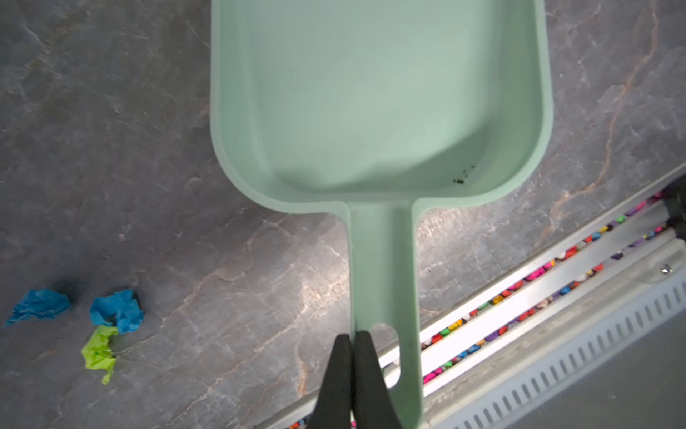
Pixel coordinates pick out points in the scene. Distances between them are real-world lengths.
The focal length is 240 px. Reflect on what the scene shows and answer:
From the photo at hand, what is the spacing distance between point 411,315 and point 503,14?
135 mm

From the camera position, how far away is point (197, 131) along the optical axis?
187 millimetres

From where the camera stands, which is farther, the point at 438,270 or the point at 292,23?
the point at 438,270

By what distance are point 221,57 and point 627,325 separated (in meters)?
0.399

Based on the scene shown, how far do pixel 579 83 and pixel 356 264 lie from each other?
10.10 inches

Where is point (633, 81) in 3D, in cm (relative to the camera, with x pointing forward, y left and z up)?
(21.1, -25.1, 10.7)

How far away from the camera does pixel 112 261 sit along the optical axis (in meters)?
0.194

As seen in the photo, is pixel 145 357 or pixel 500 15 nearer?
pixel 500 15

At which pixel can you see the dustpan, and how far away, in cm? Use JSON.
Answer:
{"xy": [371, 93], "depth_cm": 12.4}

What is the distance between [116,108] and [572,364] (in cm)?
45.8

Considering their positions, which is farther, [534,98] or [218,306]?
[218,306]

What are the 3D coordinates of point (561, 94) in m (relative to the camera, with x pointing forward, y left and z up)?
(0.207, -0.183, 0.094)

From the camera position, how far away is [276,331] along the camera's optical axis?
212 mm

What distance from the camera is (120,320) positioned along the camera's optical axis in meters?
0.185

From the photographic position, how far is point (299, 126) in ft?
0.415

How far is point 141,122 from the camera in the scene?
183mm

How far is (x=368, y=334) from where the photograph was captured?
0.293ft

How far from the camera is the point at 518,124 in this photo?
4.20 inches
